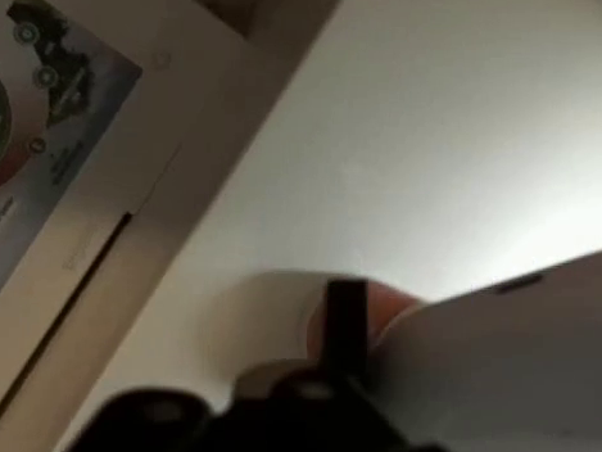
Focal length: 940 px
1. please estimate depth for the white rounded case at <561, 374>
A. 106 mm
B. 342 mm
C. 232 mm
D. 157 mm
D
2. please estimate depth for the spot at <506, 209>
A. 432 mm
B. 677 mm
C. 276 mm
A
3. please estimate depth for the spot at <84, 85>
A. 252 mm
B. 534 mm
B
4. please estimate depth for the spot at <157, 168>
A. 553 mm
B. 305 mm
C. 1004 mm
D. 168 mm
A
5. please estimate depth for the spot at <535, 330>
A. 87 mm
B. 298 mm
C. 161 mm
C
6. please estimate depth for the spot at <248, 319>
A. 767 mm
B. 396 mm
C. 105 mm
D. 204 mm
B
